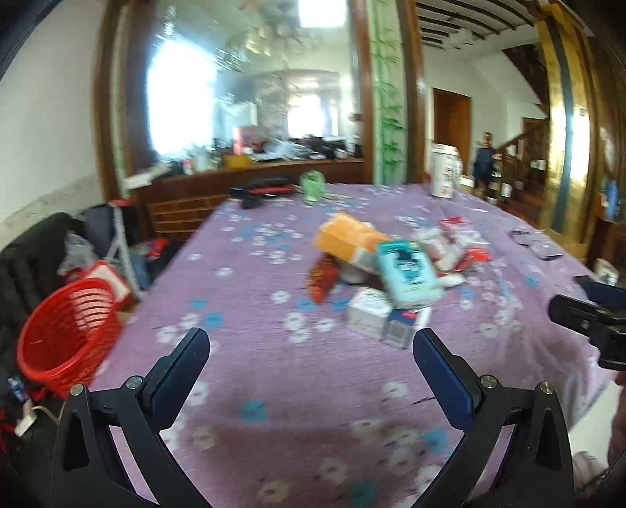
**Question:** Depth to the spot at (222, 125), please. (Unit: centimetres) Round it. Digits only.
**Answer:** 101

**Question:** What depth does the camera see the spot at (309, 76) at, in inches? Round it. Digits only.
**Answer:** 35

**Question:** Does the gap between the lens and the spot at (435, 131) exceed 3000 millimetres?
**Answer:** Yes.

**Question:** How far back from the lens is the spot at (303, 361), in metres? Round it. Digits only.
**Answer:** 0.21

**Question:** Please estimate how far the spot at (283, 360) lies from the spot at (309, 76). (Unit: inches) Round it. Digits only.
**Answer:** 47

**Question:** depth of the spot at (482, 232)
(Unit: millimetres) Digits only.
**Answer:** 453

